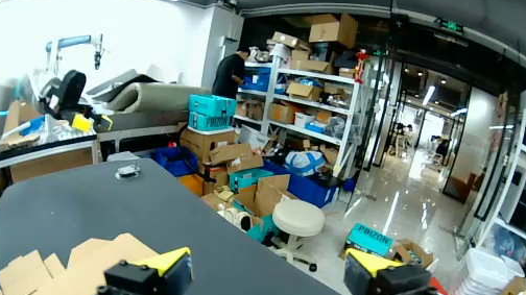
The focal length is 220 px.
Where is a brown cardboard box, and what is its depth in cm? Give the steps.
Location: (199, 142)
Endpoints: (207, 162), (208, 135)
Apparent size = √((208 - 207)² + (162 - 135)²) = 27 px
True size ≈ 26.1 cm
Distance from the camera = focal length · true size / apparent size = 220 · 26.1 / 27 = 212.7 cm
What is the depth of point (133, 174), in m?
0.683
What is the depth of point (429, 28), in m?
1.841
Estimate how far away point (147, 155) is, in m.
1.997
